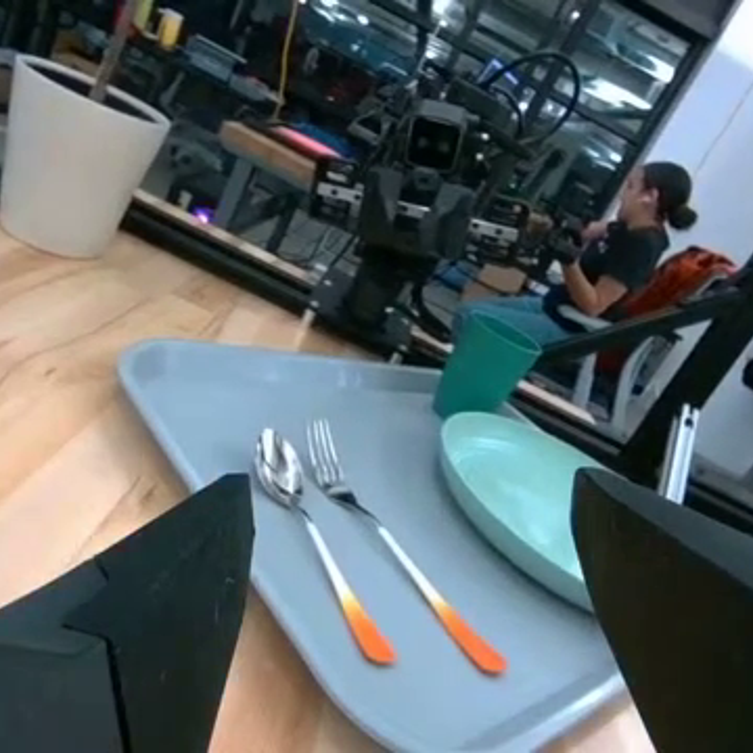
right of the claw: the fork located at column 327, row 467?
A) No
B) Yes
A) No
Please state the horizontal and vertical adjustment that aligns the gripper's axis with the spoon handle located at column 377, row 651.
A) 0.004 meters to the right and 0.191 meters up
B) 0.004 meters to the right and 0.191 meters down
B) 0.004 meters to the right and 0.191 meters down
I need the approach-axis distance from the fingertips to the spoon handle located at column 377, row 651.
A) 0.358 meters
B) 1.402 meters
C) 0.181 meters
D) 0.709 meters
C) 0.181 meters
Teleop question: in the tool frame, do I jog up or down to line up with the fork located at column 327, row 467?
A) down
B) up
A) down
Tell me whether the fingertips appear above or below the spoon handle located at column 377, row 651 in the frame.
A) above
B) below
A) above
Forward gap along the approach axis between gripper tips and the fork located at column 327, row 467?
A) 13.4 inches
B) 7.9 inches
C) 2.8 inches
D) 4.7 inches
A) 13.4 inches
